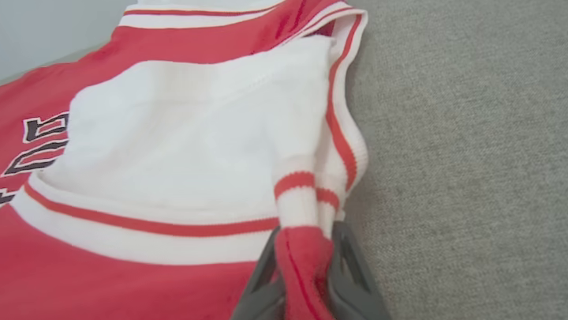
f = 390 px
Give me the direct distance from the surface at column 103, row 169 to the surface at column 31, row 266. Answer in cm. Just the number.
4.9
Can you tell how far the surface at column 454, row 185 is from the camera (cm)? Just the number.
12.8
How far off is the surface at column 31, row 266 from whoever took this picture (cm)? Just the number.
15.9
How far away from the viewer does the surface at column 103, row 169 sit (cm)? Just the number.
18.2
